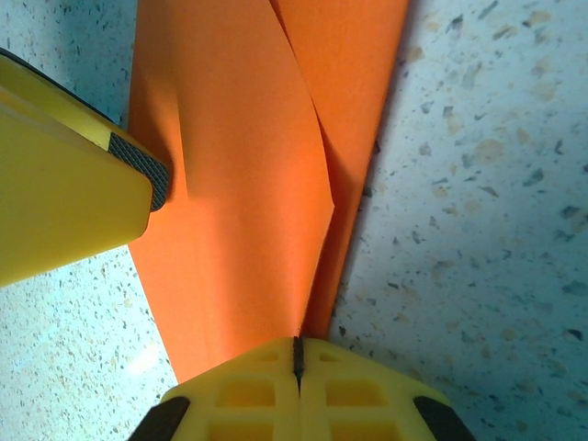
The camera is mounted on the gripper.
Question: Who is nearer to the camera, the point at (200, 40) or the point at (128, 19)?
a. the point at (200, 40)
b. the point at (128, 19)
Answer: a

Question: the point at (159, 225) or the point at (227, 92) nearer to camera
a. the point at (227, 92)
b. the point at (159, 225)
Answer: a

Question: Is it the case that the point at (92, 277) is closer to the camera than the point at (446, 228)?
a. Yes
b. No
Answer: b

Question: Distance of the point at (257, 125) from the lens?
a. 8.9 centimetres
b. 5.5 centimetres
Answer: a

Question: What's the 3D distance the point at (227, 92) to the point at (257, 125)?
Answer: 1.3 centimetres

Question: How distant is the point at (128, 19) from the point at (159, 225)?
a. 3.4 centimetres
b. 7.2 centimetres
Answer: b

